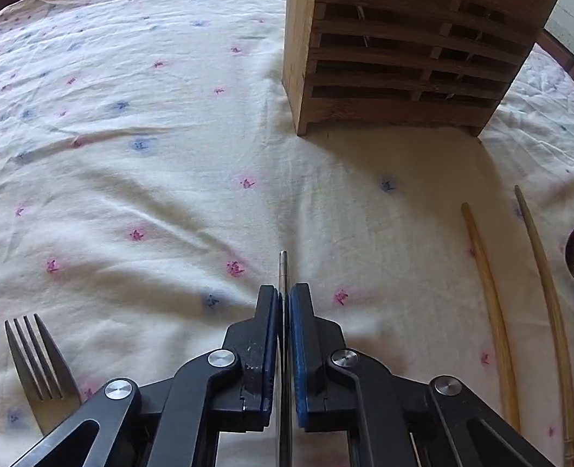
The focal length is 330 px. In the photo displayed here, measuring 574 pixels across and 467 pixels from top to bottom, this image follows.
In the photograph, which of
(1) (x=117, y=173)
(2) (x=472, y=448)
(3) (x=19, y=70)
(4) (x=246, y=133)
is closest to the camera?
(2) (x=472, y=448)

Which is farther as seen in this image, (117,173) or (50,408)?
(117,173)

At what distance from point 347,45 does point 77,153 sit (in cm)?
15.8

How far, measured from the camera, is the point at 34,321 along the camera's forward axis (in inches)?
4.13

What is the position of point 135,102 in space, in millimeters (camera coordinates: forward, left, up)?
(185, 96, 81)

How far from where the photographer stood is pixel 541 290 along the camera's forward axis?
0.152m

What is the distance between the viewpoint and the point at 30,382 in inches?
3.94

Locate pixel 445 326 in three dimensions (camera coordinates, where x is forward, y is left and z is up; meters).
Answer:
(0.138, -0.073, -0.043)

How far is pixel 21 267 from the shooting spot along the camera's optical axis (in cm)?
12.5

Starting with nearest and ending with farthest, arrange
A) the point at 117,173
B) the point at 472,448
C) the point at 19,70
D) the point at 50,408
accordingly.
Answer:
1. the point at 472,448
2. the point at 50,408
3. the point at 117,173
4. the point at 19,70

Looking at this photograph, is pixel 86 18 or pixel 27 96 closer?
pixel 27 96

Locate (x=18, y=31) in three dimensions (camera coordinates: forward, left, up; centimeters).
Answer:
(24.1, 31.8, 23.0)

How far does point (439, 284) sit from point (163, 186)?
0.143m

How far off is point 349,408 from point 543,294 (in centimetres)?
15.8

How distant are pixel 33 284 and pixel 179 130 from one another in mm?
115

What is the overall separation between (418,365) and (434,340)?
0.014m

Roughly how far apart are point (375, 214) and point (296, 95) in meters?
0.078

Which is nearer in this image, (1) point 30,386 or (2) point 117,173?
(1) point 30,386

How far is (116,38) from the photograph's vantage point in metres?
0.226

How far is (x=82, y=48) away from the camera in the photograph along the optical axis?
0.718ft

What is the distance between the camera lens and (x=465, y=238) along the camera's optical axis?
16.3 centimetres

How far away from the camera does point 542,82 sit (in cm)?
28.6

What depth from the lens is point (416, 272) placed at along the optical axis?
5.91 inches
